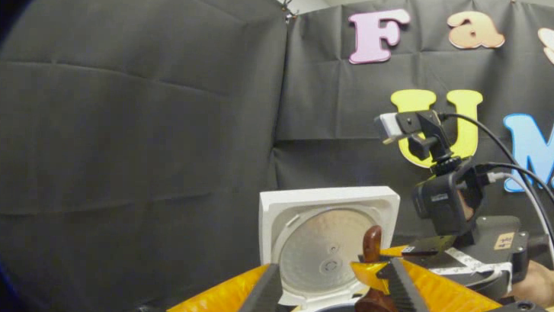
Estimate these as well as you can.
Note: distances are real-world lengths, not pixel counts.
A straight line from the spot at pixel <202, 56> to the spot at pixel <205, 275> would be 0.92 meters long.
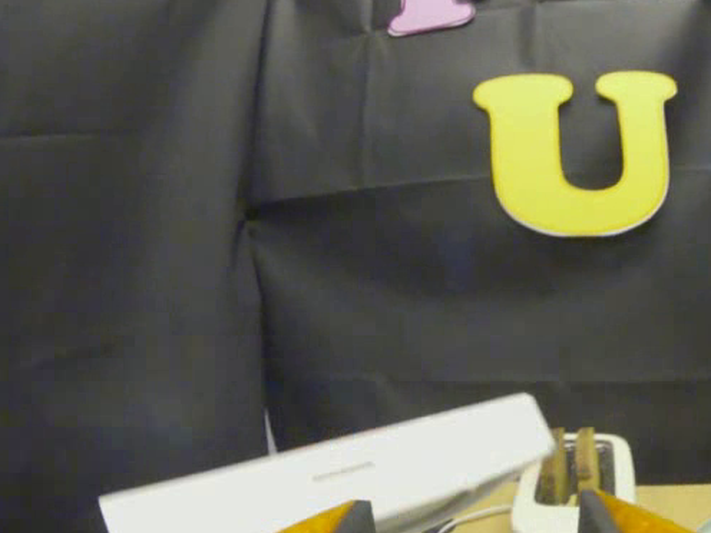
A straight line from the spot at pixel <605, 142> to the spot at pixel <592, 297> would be 0.32 meters long.
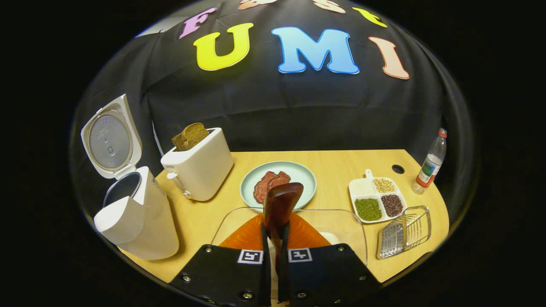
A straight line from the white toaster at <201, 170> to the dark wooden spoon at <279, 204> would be 0.29 meters long.
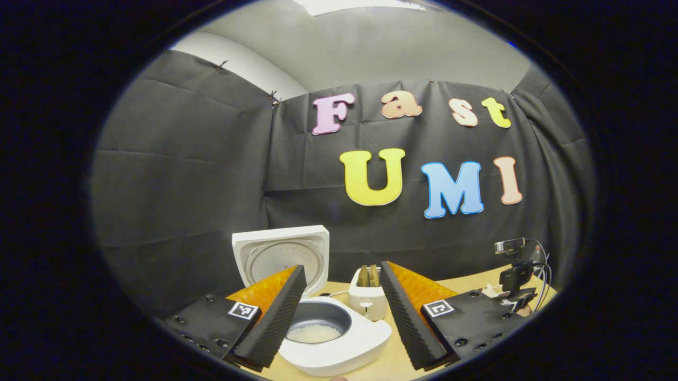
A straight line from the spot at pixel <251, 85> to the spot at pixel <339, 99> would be 0.73 meters long.
